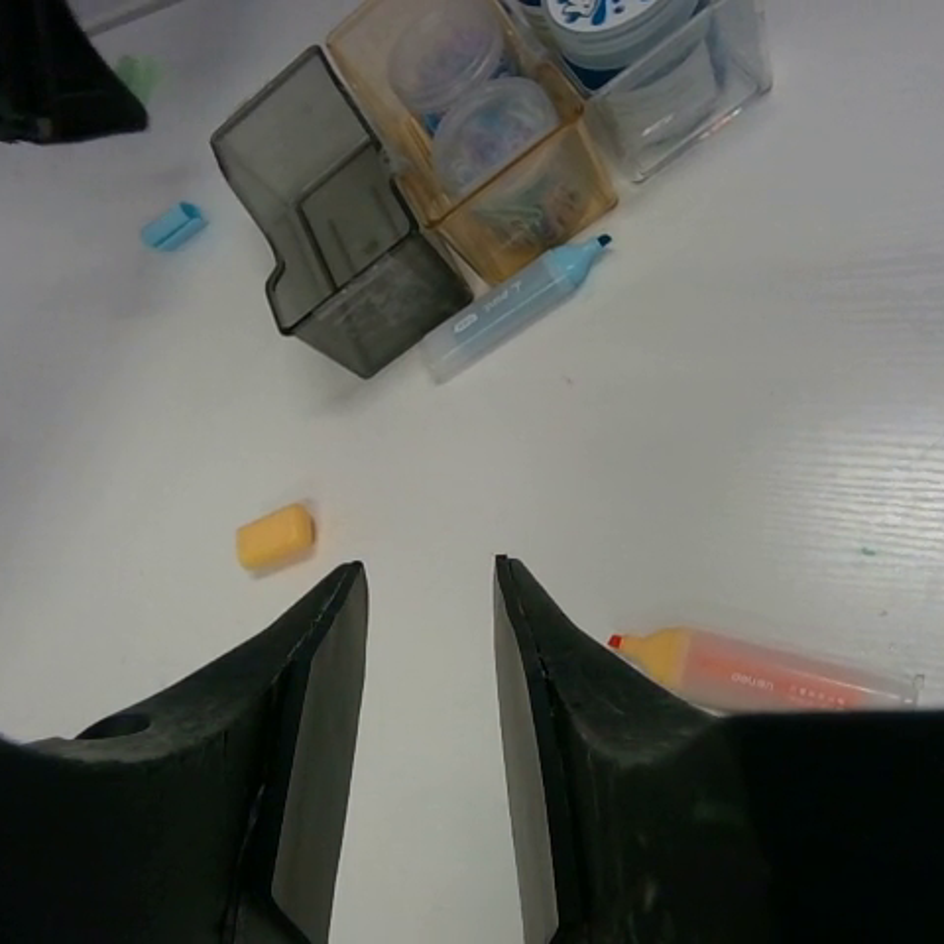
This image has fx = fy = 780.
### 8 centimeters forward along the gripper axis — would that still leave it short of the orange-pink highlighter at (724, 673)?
nope

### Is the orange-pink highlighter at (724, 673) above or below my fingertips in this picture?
below

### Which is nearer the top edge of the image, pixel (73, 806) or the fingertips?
the fingertips

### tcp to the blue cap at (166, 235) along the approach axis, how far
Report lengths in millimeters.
~367 millimeters

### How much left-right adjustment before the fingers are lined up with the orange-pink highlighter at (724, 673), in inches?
right by 3.9 inches

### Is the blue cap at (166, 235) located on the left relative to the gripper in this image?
yep

